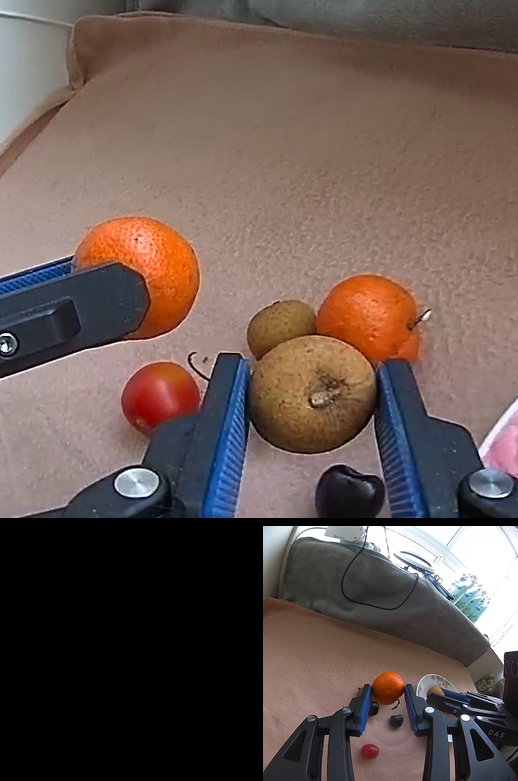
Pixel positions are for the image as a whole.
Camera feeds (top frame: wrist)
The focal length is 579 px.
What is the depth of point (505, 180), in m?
0.25
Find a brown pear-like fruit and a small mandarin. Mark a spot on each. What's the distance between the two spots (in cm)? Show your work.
Brown pear-like fruit: at (313, 394), depth ≈ 10.8 cm
Small mandarin: at (369, 318), depth ≈ 19.4 cm
Difference in the image plane ≈ 2.1 cm
Depth difference = 19.4 − 10.8 = 8.6 cm
Total distance = √(difference in the image plane² + depth difference²) = √(2.1² + 8.6²) = 8.9 cm
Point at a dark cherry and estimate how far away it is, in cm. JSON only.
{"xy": [347, 497], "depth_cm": 17.4}
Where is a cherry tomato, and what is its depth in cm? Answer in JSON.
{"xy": [159, 396], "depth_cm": 21.6}
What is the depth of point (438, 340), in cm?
21.7
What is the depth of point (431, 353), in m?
0.21
